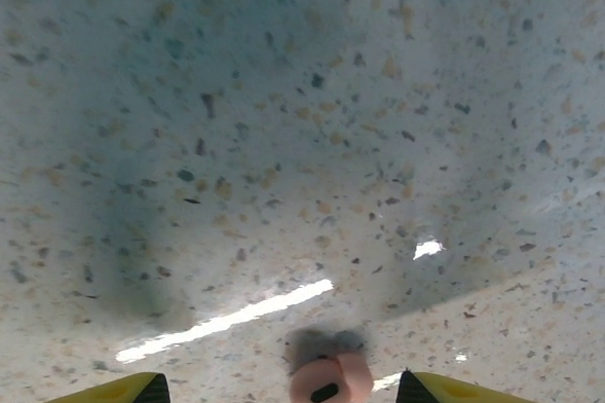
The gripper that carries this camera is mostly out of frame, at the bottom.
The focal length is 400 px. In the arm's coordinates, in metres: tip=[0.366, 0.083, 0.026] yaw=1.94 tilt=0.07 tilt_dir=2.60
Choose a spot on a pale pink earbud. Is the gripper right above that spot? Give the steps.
Pale pink earbud: at (325, 385)
Going straight down, the gripper lands at: (280, 348)
Gap right in the image ≈ 0.011 m
Gap up in the image ≈ -0.003 m
Image right, in the arm's axes = (cos(yaw), sin(yaw)) = (cos(1.94), sin(1.94)) = (-0.361, 0.933)
Image up, in the arm's axes = (-sin(yaw), cos(yaw)) = (-0.933, -0.361)
Move = gap right × image right + gap up × image up = 0.011 × (-0.361, 0.933) + (-0.003) × (-0.933, -0.361) = (-0.001, 0.011) m
New position = tip + move = (0.366, 0.083) + (-0.001, 0.011) = (0.365, 0.094) m
Length of the move = √((-0.001)² + 0.011²) = 0.011 m
Lined up (within 0.02 m)? 0.011 < 0.02, so yes
